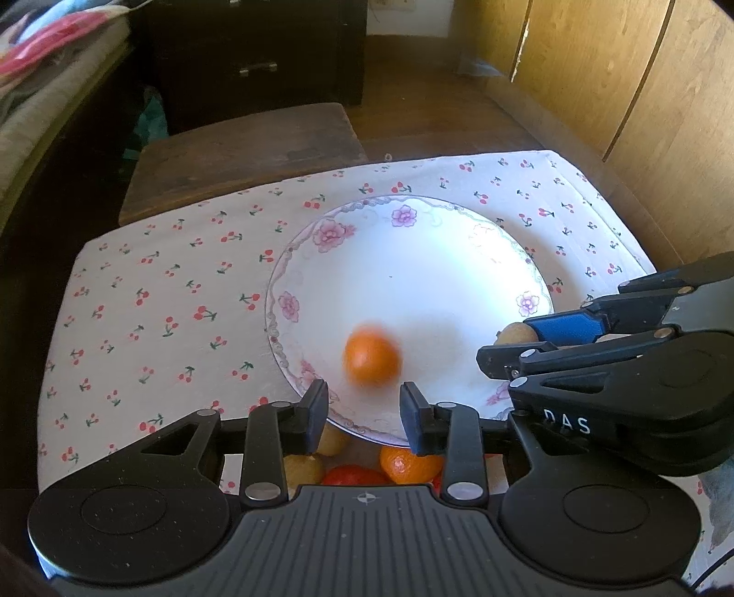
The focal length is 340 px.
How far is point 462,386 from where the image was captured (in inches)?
7.95

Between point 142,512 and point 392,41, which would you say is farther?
point 392,41

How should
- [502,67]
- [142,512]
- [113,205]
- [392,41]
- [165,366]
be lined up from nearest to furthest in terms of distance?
[142,512], [165,366], [113,205], [502,67], [392,41]

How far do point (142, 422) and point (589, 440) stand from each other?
0.24m

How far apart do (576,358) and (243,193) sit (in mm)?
298

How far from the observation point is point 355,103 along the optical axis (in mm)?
837

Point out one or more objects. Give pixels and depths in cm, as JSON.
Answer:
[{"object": "cherry-print cloth", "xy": [161, 299], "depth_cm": 23.8}, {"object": "floral plate", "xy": [413, 256], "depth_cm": 25.7}]

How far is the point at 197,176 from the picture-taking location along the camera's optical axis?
0.31 meters

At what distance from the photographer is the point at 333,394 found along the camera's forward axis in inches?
7.33

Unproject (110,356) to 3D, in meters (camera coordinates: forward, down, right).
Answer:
(0.207, 0.035, -0.195)

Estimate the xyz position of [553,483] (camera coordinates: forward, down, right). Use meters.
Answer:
(0.058, 0.036, 0.039)

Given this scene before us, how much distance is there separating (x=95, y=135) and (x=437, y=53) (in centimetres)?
121.3

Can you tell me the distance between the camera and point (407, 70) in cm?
102.3

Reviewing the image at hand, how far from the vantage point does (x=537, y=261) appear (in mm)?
266

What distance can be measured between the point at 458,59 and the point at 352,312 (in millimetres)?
1279

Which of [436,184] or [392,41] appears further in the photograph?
[392,41]

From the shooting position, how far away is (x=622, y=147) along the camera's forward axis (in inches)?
21.48

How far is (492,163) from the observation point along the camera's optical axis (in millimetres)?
326
